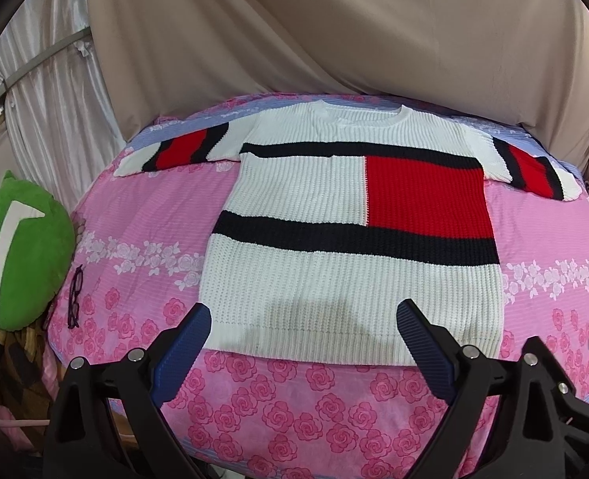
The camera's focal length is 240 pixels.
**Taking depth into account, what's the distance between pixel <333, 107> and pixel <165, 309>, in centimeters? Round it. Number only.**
54

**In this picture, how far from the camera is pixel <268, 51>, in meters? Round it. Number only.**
0.49

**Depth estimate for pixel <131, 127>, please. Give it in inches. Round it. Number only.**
24

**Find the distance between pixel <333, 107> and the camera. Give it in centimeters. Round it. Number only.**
51

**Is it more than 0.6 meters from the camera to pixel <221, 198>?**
Nope

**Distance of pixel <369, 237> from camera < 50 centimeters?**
Yep

